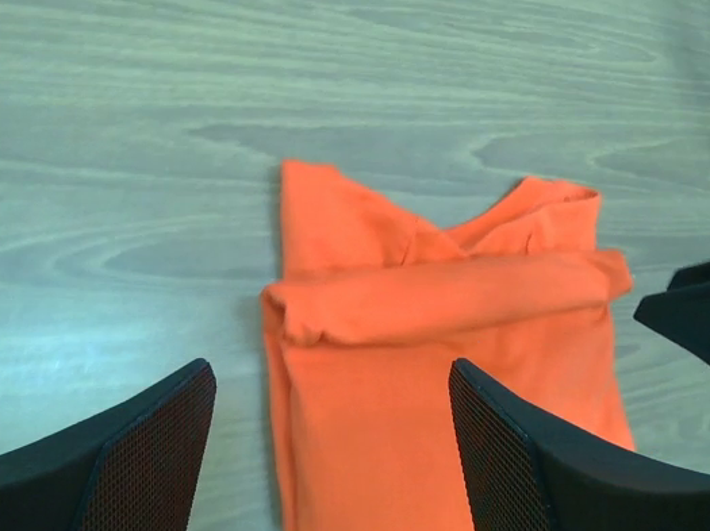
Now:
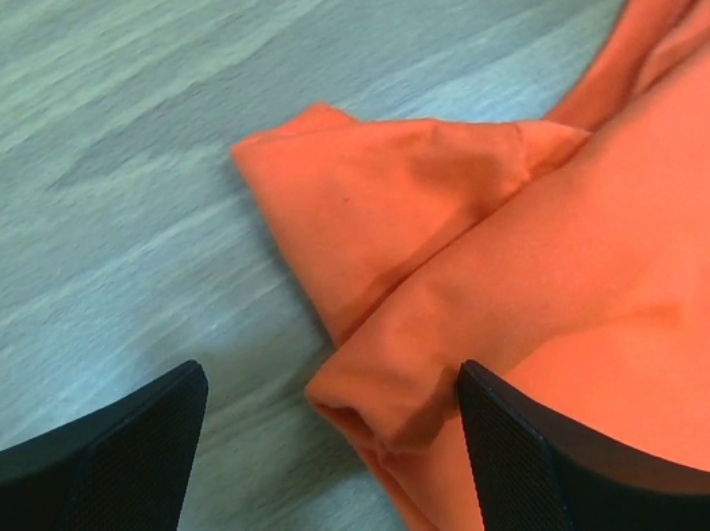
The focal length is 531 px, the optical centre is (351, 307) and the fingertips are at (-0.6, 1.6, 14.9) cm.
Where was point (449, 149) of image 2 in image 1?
[383, 212]
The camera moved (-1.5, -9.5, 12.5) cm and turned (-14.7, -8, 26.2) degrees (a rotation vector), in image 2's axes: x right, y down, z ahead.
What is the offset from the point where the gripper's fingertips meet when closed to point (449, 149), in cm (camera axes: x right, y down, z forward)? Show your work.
Match in image 1: (383, 212)
Lens distortion: small
Corrected for the turn = (383, 212) rotated by (14.7, 8, -26.2) degrees = (379, 41)
Shift in y = 41 - 149 = -108 px
Pixels from centre = 41 - 307 = -266 px
Depth = (focal length * move down - pixels from centre * move ahead) / shift = (531 * (-9.5) - (-266) * 12.5) / (-108) = (-5044.5 - (-3325)) / (-108) = -1719.5 / (-108) = 15.9 cm
Right of the camera = (x - centre x) * depth / focal length = (449 - 351) * 15.9 / 531 = 2.9 cm
Down from the camera = (y - centre y) * depth / focal length = (149 - 307) * 15.9 / 531 = -4.7 cm
From the fingertips = (right, down, depth) - fingertips = (2.9, -4.7, 15.9) - (-0.6, 1.6, 14.9) = (3.5, -6.3, 1.0) cm
Between the fingers? no
